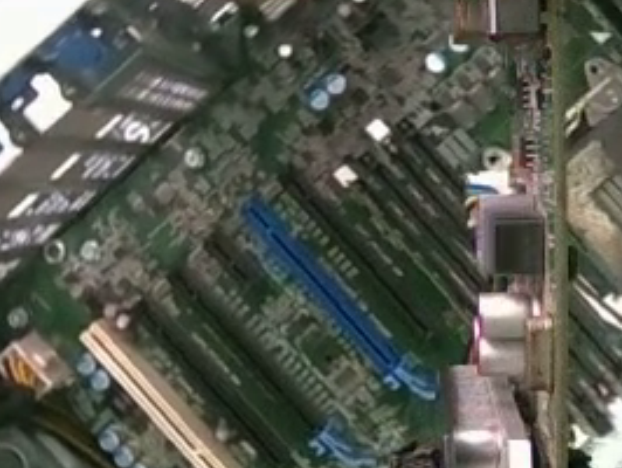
Between the spot at (x=431, y=260) and the spot at (x=141, y=19), the greater distance from the camera belongs to the spot at (x=431, y=260).
The motherboard seen at (x=288, y=263) appears at a camera distance of 37.8 centimetres.
The vector from the spot at (x=59, y=153) to the motherboard seen at (x=288, y=263) has a length of 10.4 centimetres.
Ranking the spot at (x=146, y=111) and the spot at (x=171, y=382) by depth, the farther comes out as the spot at (x=171, y=382).
Along the viewing axis, the spot at (x=80, y=281) lies beyond the spot at (x=146, y=80) by 9.5 centimetres.
